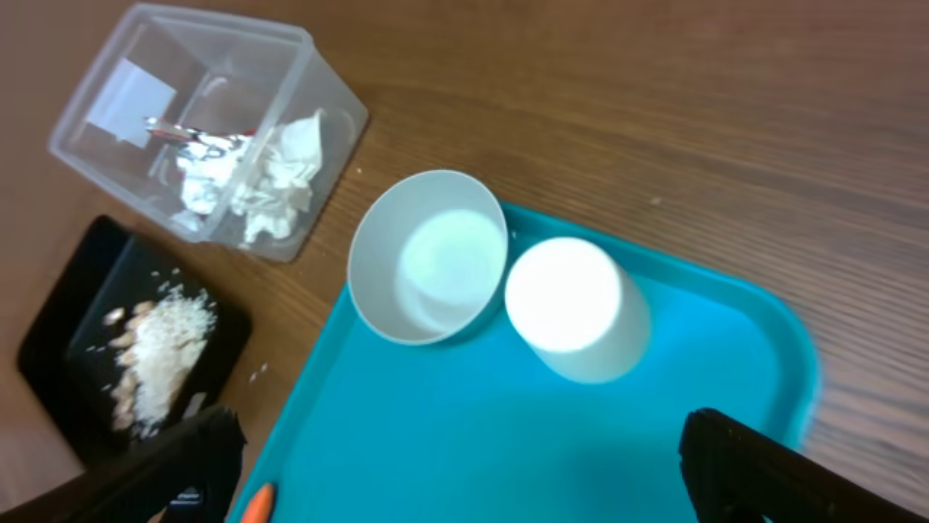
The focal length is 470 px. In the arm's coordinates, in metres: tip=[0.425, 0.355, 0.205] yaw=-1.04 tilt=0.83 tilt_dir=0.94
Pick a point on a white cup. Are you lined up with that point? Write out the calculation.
White cup: pixel (578, 313)
Spot straight below the gripper: (602, 423)
Gap right in the image ≈ 0.003 m
Gap up in the image ≈ 0.049 m
Image right, in the arm's axes = (cos(yaw), sin(yaw)) = (cos(-1.04), sin(-1.04)) = (0.506, -0.862)
Image up, in the arm's axes = (-sin(yaw), cos(yaw)) = (0.862, 0.506)
Move = gap right * image right + gap up * image up = 0.003 * (0.506, -0.862) + 0.049 * (0.862, 0.506) = (0.044, 0.022) m
Target = tip + move = (0.425, 0.355) + (0.044, 0.022) = (0.469, 0.377) m
Length of the move = sqrt(0.044^2 + 0.022^2) = 0.049 m
Lined up (within 0.02 m)? 0.049 >= 0.02, so no
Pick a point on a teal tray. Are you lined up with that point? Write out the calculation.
Teal tray: pixel (433, 435)
Spot straight below the gripper: (602, 423)
Gap right in the image ≈ -0.113 m
Gap up in the image ≈ -0.009 m
Image right, in the arm's axes = (cos(yaw), sin(yaw)) = (cos(-1.04), sin(-1.04)) = (0.506, -0.862)
Image up, in the arm's axes = (-sin(yaw), cos(yaw)) = (0.862, 0.506)
Move = gap right * image right + gap up * image up = -0.113 * (0.506, -0.862) + (-0.009) * (0.862, 0.506) = (-0.065, 0.093) m
Target = tip + move = (0.425, 0.355) + (-0.065, 0.093) = (0.360, 0.448) m
Length of the move = sqrt((-0.065)^2 + 0.093^2) = 0.113 m
Lined up (within 0.02 m)? 0.113 >= 0.02, so no
